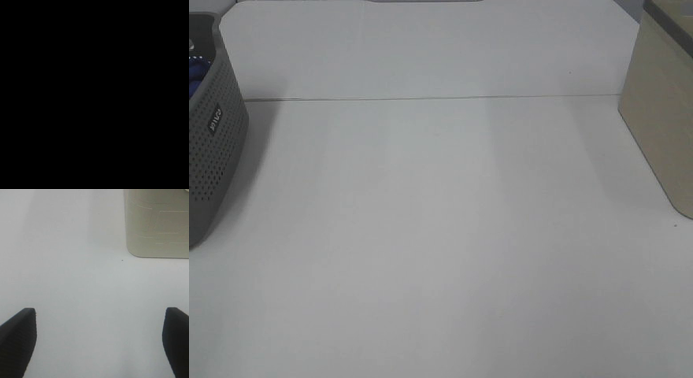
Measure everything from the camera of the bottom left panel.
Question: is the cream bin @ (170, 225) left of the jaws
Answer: nope

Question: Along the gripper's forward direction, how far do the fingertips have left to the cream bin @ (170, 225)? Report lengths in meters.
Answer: roughly 0.284 meters

